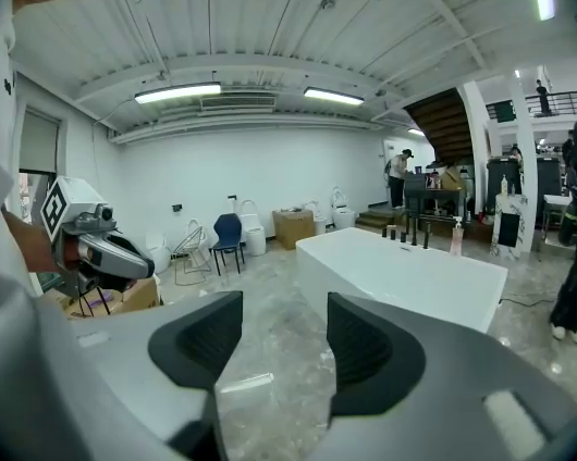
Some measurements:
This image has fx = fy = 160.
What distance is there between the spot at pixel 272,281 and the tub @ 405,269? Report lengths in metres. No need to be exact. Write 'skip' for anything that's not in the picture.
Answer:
That's roughly 1.5m.
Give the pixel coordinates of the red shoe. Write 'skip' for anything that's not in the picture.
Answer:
skip
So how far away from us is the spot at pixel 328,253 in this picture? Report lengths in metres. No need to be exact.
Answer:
It's roughly 1.3m from the lens.
